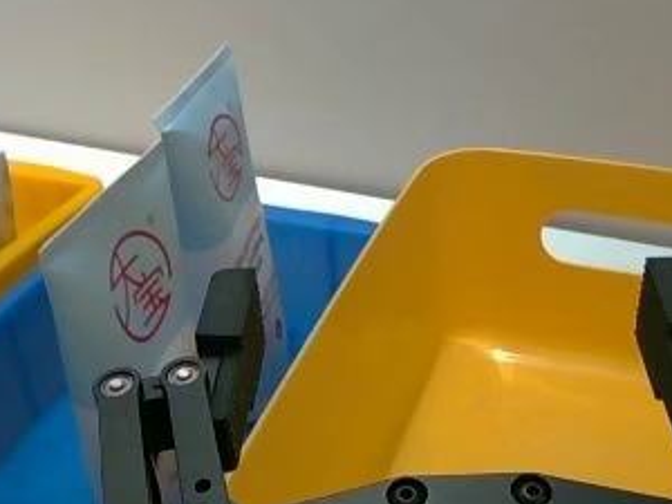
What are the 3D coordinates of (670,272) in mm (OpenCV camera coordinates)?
(66, 4, 168)

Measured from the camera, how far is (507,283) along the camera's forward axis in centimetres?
46.5

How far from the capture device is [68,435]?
449mm

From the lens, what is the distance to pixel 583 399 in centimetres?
45.2

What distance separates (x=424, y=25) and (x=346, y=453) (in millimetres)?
290

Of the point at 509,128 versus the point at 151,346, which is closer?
the point at 151,346

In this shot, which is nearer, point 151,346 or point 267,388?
point 151,346

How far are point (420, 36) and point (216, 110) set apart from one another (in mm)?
220

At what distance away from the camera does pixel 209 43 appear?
24.17 inches

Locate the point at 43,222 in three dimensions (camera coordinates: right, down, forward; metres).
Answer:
(-0.154, -0.016, 0.484)

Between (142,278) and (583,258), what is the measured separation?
1.125 feet

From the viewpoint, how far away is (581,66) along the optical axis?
1.685ft

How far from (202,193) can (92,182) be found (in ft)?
0.581

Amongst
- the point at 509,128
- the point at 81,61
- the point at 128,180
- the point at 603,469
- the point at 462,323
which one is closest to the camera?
the point at 128,180

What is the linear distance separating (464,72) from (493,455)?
0.244 metres

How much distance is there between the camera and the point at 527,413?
447 millimetres

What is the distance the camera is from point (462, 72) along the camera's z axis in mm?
549

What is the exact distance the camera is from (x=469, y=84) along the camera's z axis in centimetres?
55.1

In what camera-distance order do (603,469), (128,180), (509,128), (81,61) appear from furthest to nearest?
(81,61) > (509,128) > (603,469) > (128,180)

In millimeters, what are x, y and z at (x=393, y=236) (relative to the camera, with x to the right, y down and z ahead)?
(27, -8, 398)

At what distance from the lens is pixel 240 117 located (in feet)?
1.264

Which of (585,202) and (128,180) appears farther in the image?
(585,202)

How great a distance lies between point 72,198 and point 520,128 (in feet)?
0.901
